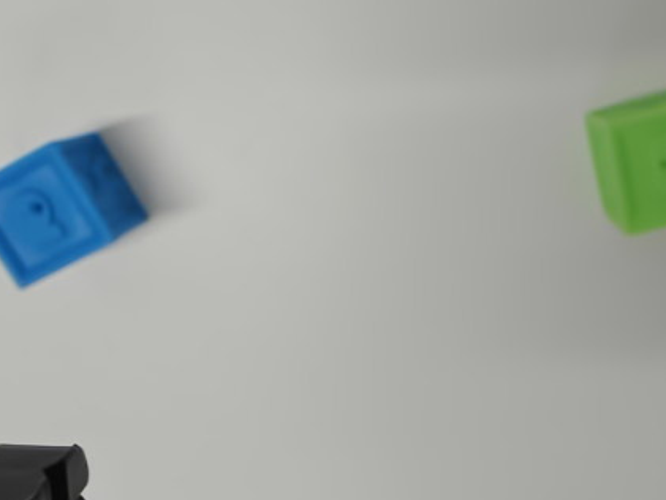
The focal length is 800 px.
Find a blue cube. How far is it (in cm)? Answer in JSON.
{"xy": [52, 208], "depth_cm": 38.3}
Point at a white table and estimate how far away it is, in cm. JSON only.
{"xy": [380, 353], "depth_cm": 44.9}
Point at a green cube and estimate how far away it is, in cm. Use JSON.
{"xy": [665, 160], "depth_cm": 37.0}
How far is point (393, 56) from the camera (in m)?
0.410
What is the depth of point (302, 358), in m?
0.451
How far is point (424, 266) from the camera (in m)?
0.436
